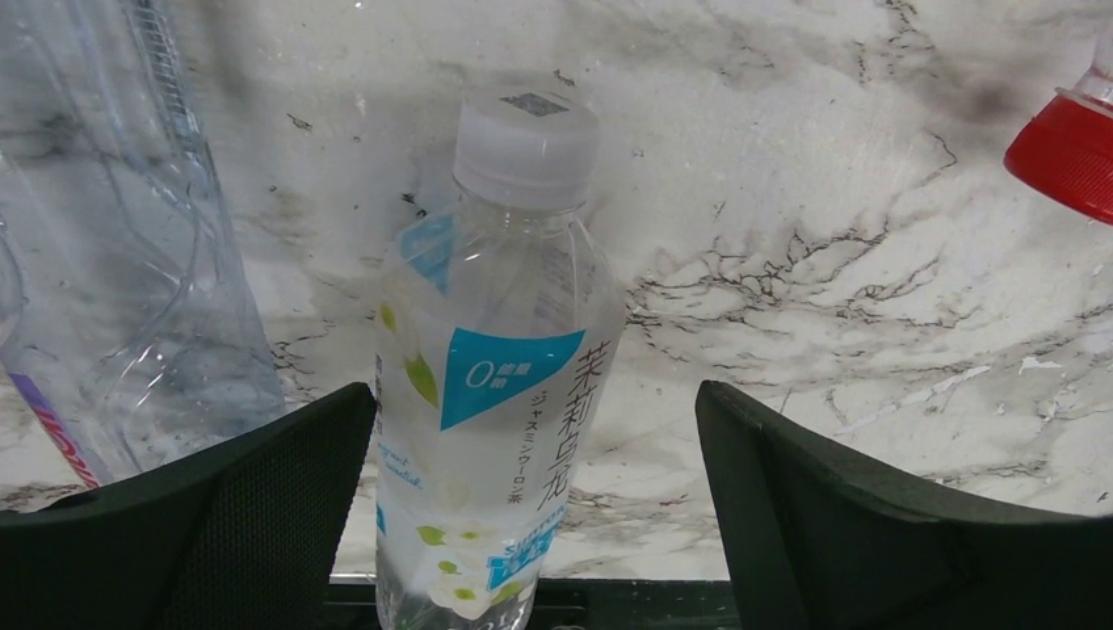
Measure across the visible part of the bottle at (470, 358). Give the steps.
Actual size ≈ 5.7 cm
Edge pixels: (378, 358), (610, 360)
Apparent size = sqrt((610 - 378)^2 + (360 - 358)^2) = 232 px
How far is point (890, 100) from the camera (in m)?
0.152
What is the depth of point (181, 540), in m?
0.073
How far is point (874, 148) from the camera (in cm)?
16.1
